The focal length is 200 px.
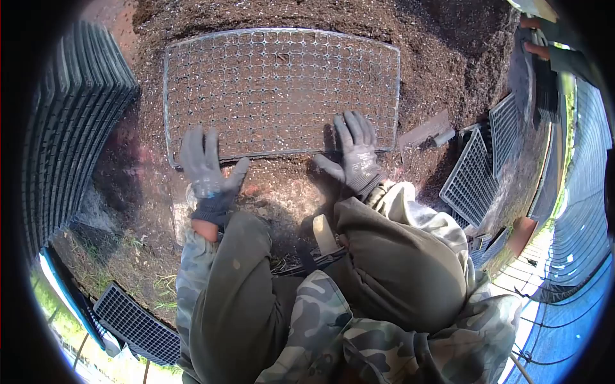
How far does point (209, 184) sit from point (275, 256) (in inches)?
13.03

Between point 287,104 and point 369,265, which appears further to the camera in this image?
point 287,104

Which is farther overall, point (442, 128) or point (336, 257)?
point (442, 128)

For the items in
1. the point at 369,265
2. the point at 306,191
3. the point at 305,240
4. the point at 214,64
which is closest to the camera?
the point at 369,265

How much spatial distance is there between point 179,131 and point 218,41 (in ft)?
0.65

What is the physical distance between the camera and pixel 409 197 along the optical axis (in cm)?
37.5

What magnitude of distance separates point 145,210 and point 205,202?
11.44 inches

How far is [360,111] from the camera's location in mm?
403

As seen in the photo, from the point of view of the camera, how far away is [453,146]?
55.5 centimetres

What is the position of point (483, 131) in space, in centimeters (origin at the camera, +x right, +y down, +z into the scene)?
(63.7, -24.1, 53.8)

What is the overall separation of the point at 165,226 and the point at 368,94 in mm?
630

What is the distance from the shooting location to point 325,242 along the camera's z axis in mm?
425

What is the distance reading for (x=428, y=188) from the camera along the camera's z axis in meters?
0.63

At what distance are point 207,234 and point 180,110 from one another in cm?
25.3

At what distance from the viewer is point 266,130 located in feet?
1.22

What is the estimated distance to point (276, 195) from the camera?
485 millimetres

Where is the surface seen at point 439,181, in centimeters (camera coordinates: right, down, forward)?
(44.6, -4.5, 63.2)

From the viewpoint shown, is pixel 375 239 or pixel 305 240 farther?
pixel 305 240

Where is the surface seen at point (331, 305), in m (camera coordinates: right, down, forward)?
(0.015, 0.137, 0.214)

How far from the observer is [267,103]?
1.140ft

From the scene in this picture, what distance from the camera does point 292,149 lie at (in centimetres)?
40.2

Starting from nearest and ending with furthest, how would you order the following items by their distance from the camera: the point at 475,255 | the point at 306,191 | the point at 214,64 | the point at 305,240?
the point at 214,64 → the point at 306,191 → the point at 305,240 → the point at 475,255

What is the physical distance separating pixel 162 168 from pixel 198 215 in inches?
7.49
